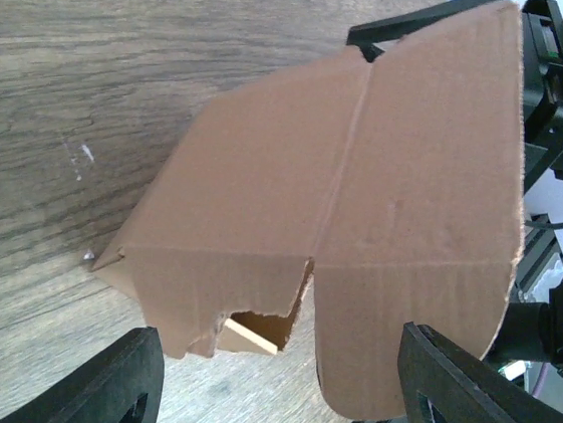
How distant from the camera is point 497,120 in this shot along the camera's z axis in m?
0.104

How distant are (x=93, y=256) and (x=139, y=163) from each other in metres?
0.068

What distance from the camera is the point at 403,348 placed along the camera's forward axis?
0.308ft

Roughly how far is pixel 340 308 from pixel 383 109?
67mm

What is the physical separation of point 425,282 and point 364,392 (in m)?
0.036

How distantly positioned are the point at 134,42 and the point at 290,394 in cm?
28.0

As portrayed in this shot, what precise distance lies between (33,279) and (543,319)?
0.452 m

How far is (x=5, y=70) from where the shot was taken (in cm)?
22.4

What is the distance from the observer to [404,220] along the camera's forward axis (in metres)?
0.103

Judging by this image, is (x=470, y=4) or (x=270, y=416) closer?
(x=470, y=4)

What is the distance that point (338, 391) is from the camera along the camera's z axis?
110 millimetres

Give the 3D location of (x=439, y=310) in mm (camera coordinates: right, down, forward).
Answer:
(38, 24, 94)

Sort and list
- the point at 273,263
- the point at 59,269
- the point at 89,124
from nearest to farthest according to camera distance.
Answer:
1. the point at 273,263
2. the point at 59,269
3. the point at 89,124

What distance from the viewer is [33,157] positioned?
223 millimetres

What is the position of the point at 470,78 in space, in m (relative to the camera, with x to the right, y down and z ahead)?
(0.056, -0.039, 0.116)

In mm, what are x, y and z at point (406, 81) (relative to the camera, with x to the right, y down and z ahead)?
(42, -43, 131)

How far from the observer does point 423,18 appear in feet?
0.666

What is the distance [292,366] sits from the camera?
0.298m

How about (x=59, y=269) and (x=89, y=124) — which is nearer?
(x=59, y=269)

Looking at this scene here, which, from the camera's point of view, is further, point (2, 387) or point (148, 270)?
point (2, 387)

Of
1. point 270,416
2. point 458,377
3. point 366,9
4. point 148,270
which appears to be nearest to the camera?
point 458,377

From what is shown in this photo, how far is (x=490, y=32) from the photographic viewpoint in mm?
120

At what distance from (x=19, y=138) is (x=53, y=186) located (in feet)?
0.107
